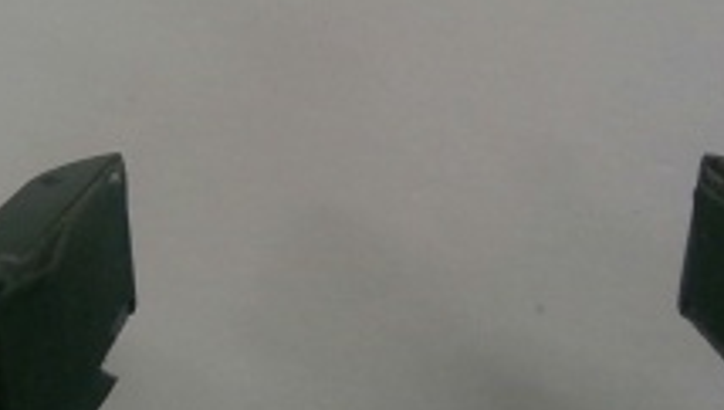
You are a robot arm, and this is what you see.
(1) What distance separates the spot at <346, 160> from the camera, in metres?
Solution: Roughly 0.153 metres.
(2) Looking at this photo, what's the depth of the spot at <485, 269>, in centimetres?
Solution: 14.6 centimetres.
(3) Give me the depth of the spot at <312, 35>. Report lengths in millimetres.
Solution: Looks like 166 millimetres.
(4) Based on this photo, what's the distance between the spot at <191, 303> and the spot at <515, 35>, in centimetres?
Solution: 9.6 centimetres or so.
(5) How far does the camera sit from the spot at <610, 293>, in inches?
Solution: Its depth is about 5.7 inches.
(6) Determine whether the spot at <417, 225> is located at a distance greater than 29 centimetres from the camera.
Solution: No
